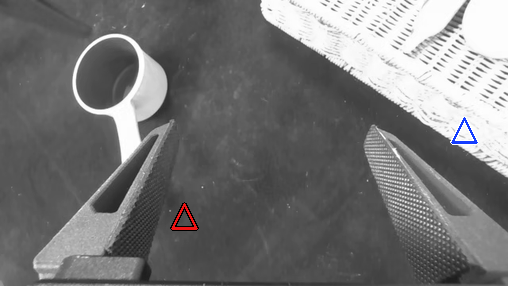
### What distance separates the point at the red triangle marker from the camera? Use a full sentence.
By my estimate, the point at the red triangle marker is 277 mm from the camera.

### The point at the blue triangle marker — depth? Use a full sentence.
The scene depth at the point at the blue triangle marker is 199 mm.

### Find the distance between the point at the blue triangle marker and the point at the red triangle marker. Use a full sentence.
Taking depth into account, the point at the blue triangle marker and the point at the red triangle marker are 265 mm apart.

